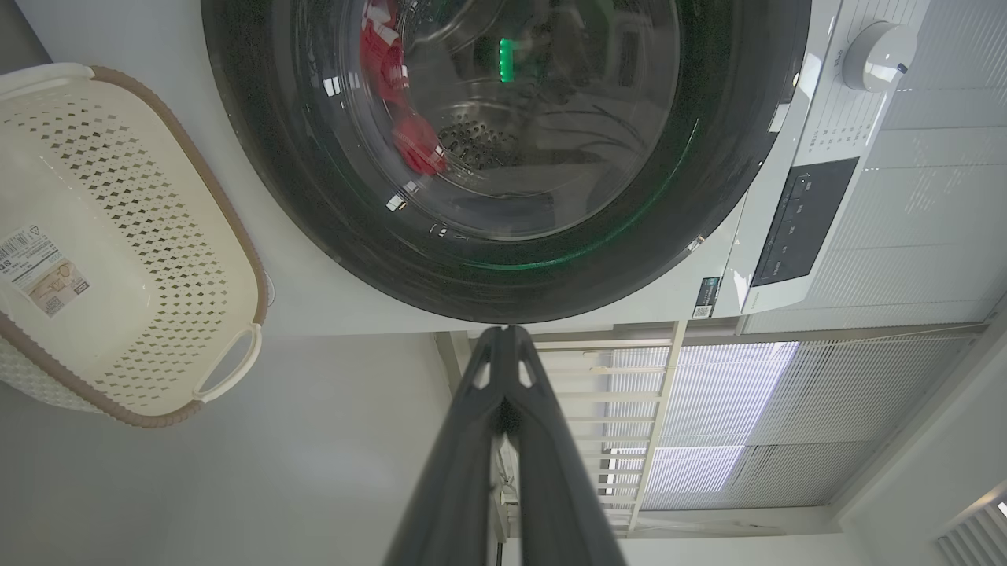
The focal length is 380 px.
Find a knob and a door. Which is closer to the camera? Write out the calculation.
Knob: pixel (877, 55), depth: about 31.8 cm
Door: pixel (315, 229), depth: about 41.0 cm
Compare the depths: 31.8 < 41.0
Closer to the camera: knob
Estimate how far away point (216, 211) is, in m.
0.43
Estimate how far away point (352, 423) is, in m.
1.03
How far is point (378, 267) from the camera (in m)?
0.44
